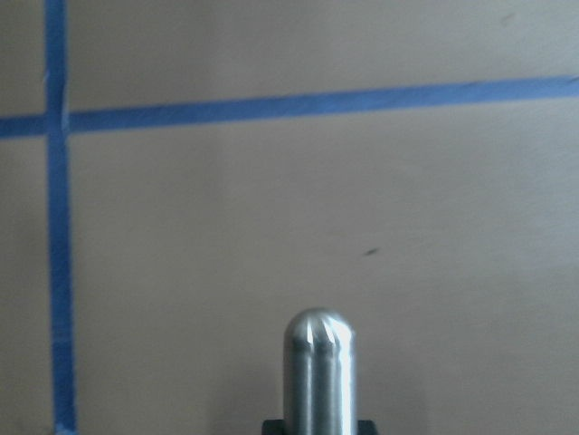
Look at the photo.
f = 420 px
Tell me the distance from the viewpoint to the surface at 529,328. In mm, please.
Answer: 214 millimetres
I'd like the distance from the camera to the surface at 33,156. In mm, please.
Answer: 210 millimetres
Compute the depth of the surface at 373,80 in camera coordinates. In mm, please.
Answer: 224 millimetres
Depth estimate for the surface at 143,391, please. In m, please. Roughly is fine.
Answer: 0.20 metres
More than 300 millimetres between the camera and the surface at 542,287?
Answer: no
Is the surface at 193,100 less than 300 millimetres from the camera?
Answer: yes
